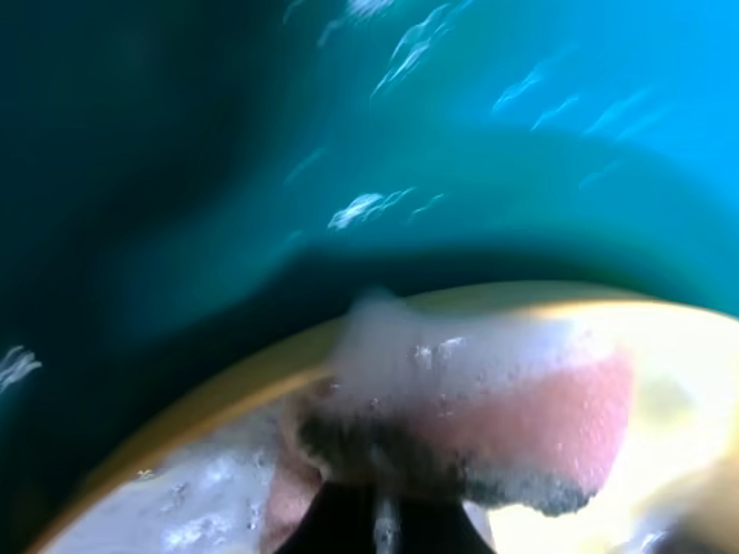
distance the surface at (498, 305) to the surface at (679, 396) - 5.5 centimeters
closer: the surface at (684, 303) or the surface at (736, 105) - The surface at (736, 105)
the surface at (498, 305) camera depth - 9.1 centimeters
